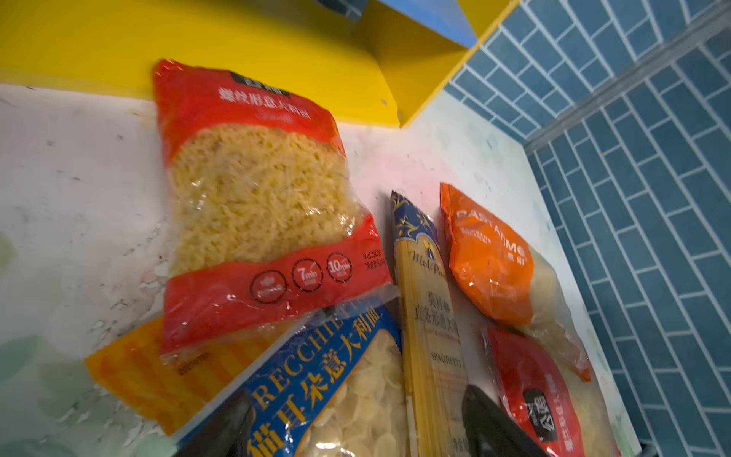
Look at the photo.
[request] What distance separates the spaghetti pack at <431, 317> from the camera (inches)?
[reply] Roughly 9.5 inches
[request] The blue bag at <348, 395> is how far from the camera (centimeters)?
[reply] Roughly 17.8 centimeters
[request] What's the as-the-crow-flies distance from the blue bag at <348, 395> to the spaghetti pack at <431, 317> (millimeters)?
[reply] Roughly 105 millimeters
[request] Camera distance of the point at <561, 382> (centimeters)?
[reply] Roughly 32.7 centimeters
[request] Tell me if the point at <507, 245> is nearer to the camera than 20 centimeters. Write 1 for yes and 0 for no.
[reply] 0
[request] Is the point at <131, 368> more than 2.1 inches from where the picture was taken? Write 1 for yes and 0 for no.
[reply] 1
